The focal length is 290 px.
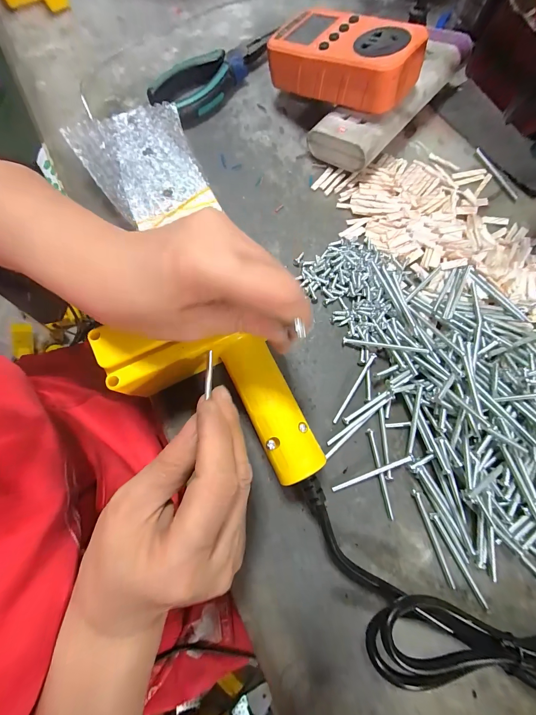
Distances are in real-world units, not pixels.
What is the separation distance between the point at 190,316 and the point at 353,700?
0.844 ft

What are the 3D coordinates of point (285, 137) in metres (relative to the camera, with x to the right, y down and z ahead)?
(0.017, -0.219, 0.290)

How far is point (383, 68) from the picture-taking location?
22.2 cm

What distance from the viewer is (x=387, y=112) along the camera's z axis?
0.248 meters

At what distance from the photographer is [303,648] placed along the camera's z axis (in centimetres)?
19.0

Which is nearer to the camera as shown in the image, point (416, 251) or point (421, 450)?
point (421, 450)

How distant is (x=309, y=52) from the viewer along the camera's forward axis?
0.806ft

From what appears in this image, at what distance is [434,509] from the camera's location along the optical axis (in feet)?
0.668

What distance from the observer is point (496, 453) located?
207mm

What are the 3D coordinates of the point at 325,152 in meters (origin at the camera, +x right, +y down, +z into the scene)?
(0.053, -0.192, 0.273)

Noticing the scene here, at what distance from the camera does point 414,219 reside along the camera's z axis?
0.847 feet

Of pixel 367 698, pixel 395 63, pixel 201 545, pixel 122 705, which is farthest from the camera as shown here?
pixel 395 63

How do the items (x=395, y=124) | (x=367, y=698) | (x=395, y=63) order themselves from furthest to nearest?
1. (x=395, y=124)
2. (x=395, y=63)
3. (x=367, y=698)

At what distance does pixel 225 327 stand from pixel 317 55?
258 mm

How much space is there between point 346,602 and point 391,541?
0.049 meters

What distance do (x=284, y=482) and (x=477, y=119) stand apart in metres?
0.391

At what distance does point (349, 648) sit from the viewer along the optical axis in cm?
18.9

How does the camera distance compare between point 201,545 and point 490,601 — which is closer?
point 201,545

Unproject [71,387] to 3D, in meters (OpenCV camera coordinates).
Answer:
(-0.217, 0.033, 0.323)

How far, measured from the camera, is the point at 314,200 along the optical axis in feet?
0.900

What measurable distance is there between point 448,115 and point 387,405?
0.992ft

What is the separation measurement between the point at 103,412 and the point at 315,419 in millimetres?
237

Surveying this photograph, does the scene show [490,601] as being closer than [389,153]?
Yes
